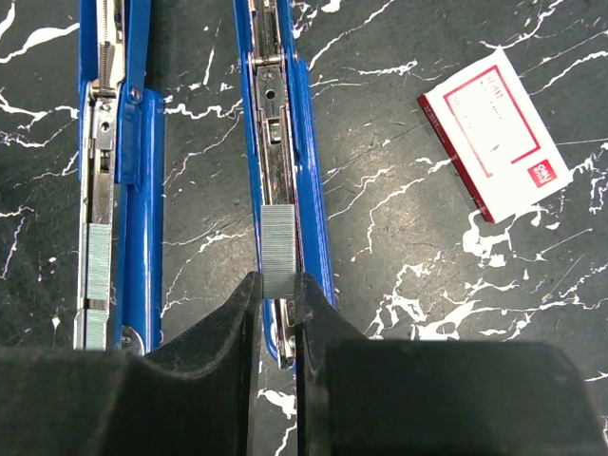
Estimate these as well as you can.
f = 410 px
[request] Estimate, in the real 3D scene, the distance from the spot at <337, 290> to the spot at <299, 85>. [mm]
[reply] 100 millimeters
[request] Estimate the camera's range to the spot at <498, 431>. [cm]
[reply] 3.0 centimeters
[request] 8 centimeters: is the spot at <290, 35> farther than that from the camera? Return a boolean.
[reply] true
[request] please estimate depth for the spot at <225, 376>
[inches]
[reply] 2.6 inches
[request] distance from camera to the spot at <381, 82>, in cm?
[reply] 19.7 centimeters
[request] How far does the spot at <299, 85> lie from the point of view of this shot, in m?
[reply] 0.183 meters
